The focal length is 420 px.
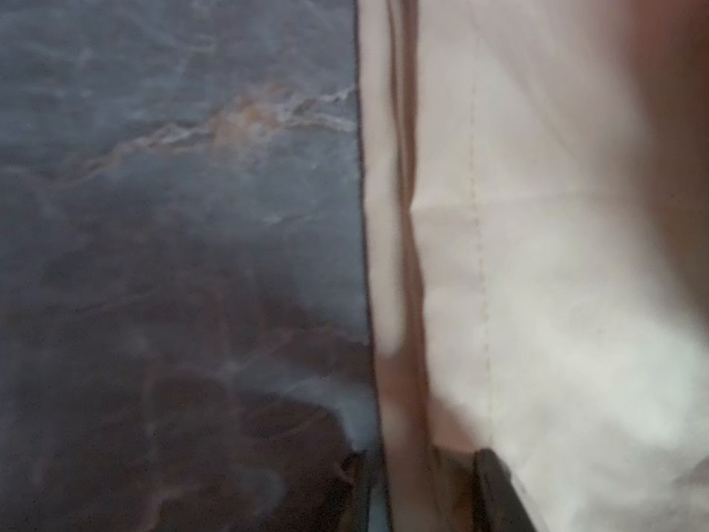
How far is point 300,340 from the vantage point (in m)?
0.101

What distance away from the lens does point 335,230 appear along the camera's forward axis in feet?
0.347

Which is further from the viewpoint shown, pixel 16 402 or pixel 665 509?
pixel 665 509

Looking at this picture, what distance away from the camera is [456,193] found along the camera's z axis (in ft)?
0.350

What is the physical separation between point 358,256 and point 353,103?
3.7 cm

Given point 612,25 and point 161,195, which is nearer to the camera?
point 161,195

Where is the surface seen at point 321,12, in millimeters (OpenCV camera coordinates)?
(-8, -61, 107)

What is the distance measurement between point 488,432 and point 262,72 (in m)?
0.100

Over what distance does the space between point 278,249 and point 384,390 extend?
0.041 m

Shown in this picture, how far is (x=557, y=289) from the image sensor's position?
10.7cm

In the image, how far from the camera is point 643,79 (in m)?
0.120

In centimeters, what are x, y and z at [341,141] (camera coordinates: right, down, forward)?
(-0.3, -2.9, 10.7)

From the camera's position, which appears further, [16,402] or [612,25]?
[612,25]

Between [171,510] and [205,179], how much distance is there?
0.200ft

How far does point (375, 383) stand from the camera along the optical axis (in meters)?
0.107

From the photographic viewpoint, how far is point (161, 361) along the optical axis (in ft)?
0.301

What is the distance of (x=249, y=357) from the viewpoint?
3.83 inches

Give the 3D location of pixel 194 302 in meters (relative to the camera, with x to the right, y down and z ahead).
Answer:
(-0.031, 0.007, 0.094)

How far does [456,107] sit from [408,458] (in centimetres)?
8.3

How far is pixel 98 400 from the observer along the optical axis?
0.088 meters

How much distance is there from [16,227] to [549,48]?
5.03 inches
